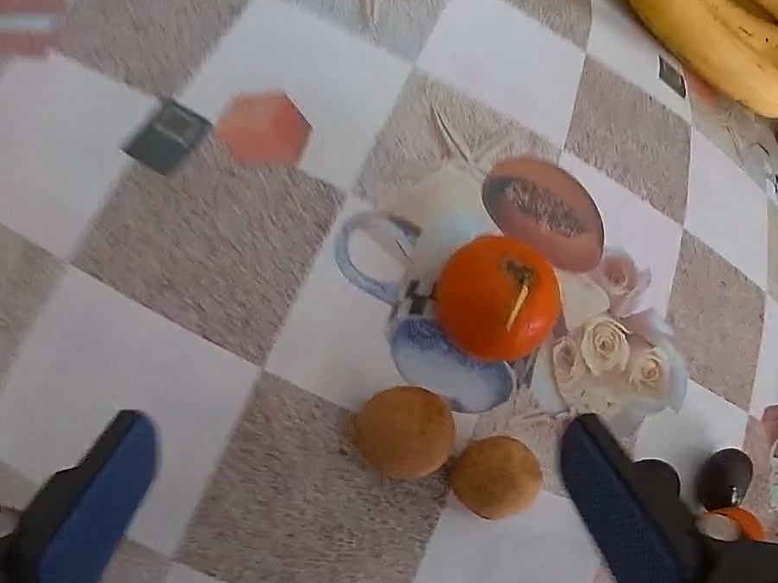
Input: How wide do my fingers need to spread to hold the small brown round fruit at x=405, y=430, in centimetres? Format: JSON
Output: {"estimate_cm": 3}
